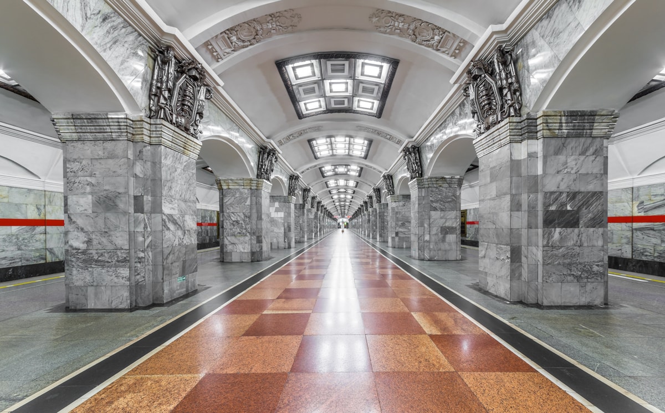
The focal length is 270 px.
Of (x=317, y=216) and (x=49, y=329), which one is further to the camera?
(x=317, y=216)

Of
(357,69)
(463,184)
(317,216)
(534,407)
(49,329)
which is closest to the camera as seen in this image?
(534,407)

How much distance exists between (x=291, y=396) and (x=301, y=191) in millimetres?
19189

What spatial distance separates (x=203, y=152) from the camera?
884 centimetres

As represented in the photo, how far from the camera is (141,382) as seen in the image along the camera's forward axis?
8.29 feet

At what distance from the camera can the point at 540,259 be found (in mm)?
4750

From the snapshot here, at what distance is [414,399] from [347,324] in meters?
1.73

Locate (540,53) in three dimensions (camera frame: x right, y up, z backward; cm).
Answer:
(345, 254, -451)

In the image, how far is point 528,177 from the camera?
16.1 feet

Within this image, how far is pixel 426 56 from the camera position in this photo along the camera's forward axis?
674 centimetres

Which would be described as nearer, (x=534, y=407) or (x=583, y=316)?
(x=534, y=407)

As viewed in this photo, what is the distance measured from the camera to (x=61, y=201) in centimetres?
888

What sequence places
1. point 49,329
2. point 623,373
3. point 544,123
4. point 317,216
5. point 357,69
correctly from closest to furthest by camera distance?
point 623,373, point 49,329, point 544,123, point 357,69, point 317,216

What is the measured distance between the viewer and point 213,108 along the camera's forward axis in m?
7.35

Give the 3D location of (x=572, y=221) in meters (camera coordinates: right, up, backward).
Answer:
(4.23, -0.27, -4.77)

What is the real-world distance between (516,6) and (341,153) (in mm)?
12802

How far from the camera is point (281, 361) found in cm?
286

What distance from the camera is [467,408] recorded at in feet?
7.05

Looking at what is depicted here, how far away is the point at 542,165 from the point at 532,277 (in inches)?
79.1

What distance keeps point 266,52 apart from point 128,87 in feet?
12.2

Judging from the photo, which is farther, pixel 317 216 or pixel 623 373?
pixel 317 216

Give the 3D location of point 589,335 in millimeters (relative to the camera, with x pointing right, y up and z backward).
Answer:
(3326, -1668, -3508)

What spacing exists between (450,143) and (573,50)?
461 centimetres
